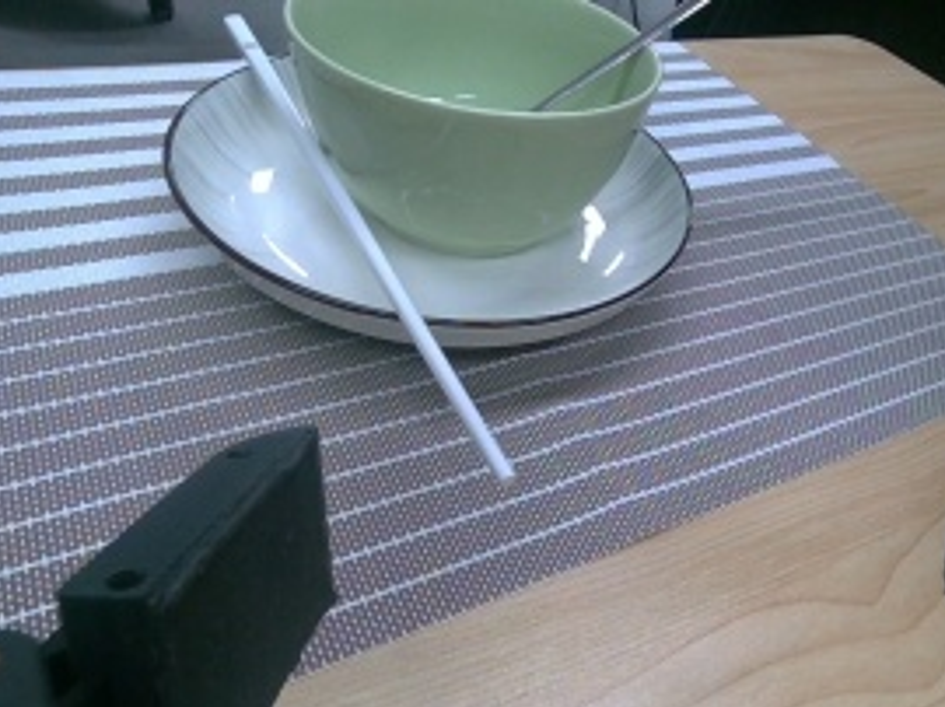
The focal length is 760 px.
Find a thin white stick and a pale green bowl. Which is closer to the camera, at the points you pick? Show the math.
Thin white stick: pixel (348, 211), depth ~ 22.5 cm
Pale green bowl: pixel (425, 75), depth ~ 29.2 cm
Comparison: 22.5 < 29.2
Closer: thin white stick
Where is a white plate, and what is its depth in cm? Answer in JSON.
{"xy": [498, 302], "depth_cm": 25.6}
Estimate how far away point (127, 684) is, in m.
0.06
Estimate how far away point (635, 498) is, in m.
0.22
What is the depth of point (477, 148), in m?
0.21
